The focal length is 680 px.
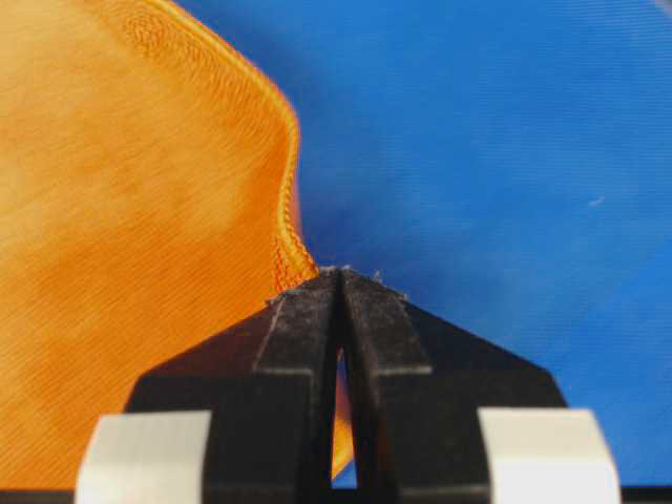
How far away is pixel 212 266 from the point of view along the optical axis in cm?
21.6

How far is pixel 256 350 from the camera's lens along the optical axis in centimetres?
9.8

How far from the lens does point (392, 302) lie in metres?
0.125

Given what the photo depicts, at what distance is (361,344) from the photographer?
107 mm

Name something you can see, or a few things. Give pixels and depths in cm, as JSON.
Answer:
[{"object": "towel", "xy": [126, 210], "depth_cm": 22.4}]

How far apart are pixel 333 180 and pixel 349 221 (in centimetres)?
1.6

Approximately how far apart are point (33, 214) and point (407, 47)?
142 mm

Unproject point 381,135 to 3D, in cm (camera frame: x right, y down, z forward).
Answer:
(1.7, -4.4, 23.8)

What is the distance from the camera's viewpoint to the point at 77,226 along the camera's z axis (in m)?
0.223

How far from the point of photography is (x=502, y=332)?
8.60 inches

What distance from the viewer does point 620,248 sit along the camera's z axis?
22.6 centimetres

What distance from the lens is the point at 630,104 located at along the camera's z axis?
0.788ft

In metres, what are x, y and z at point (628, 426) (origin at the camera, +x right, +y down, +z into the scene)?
(0.091, 0.051, 0.210)

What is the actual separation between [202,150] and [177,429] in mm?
162

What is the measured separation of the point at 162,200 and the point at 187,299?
35 mm
